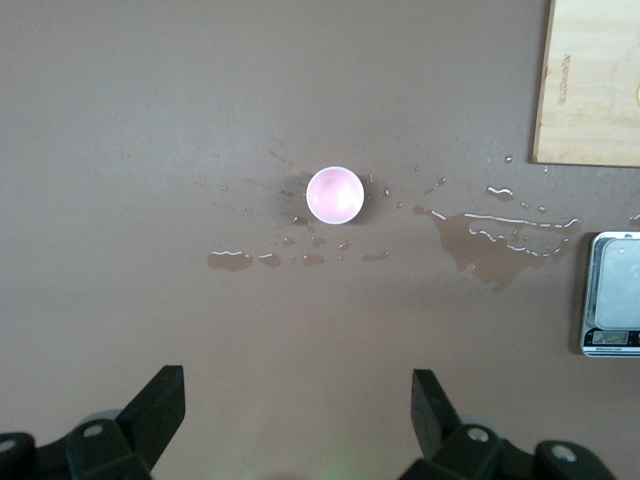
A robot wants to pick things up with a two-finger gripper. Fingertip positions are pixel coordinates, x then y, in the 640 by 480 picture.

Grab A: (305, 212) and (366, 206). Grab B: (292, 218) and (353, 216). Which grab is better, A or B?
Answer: A

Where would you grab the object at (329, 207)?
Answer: [[307, 208], [362, 180]]

